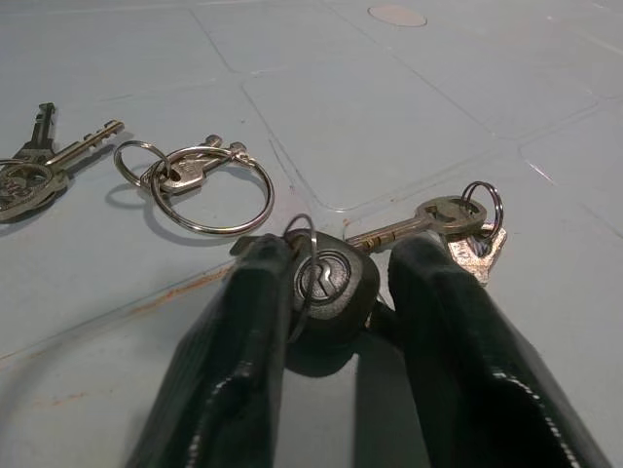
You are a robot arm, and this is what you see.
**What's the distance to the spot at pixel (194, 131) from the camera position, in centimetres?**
about 16.8cm

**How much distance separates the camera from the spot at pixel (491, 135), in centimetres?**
about 19.6cm

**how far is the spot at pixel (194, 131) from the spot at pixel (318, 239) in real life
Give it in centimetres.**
about 8.1cm

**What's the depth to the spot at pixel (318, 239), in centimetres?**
about 12.4cm

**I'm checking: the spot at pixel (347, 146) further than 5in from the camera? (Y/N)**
Y

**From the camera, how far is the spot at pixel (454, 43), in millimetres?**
about 290mm

